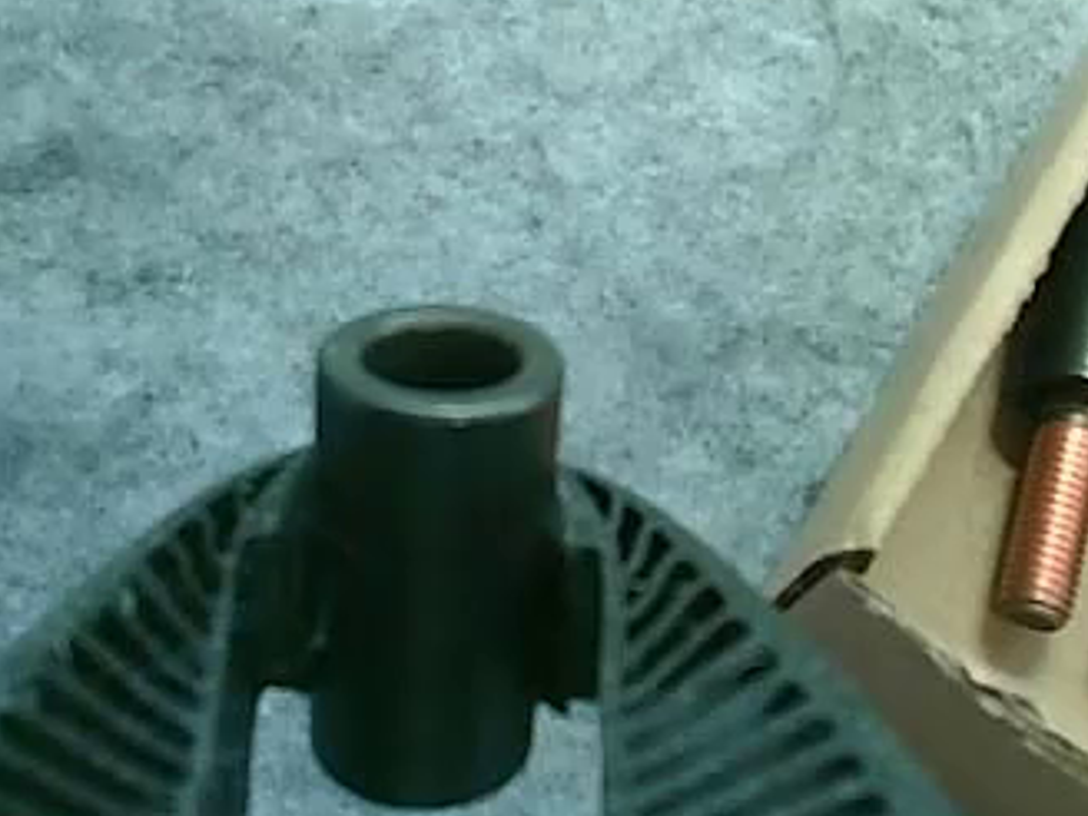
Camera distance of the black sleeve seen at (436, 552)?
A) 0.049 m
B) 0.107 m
B) 0.107 m
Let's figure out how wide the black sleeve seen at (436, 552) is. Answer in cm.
2.0 cm
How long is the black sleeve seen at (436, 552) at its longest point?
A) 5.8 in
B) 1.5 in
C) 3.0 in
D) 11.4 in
B) 1.5 in
